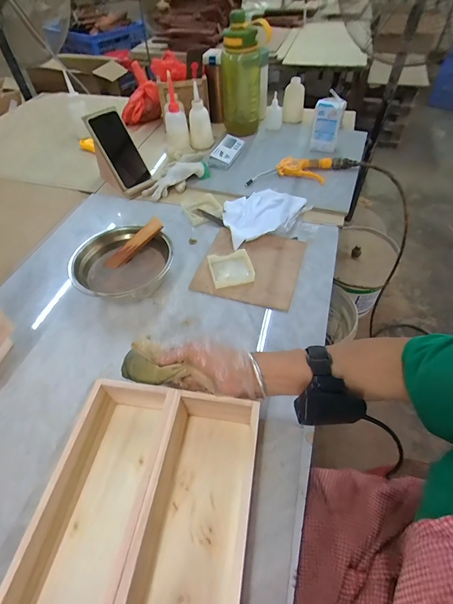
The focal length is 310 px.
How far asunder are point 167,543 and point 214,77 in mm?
1096

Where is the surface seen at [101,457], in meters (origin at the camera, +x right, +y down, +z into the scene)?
(-0.156, 0.194, 0.393)

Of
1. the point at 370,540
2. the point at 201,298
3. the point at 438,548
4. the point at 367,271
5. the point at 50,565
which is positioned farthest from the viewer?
the point at 367,271

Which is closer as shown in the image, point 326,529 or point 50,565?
point 50,565

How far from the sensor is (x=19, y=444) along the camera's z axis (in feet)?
1.371

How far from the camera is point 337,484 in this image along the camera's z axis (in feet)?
1.435

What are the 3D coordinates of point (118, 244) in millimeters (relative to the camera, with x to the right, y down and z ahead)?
(-199, -105, 576)

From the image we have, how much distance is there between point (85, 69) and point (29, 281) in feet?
7.608

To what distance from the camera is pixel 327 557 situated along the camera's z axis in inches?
14.99

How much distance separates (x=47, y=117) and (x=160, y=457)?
1287 mm

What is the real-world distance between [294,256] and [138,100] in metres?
0.819

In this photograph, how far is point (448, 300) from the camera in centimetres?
151.8

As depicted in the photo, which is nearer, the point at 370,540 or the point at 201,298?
the point at 370,540

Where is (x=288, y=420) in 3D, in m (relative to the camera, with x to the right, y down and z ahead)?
(0.080, 0.152, 0.404)

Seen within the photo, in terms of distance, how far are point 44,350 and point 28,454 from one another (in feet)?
0.507

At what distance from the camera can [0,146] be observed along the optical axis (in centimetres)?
100.3

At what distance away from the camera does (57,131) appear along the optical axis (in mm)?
1023

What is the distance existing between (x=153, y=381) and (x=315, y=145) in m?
0.775

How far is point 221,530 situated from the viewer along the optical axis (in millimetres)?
332

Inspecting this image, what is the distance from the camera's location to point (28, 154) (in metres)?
0.938

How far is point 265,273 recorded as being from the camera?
57.9cm

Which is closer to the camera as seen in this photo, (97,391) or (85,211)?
(97,391)

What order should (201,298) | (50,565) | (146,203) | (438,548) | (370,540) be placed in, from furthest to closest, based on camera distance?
1. (146,203)
2. (201,298)
3. (370,540)
4. (50,565)
5. (438,548)
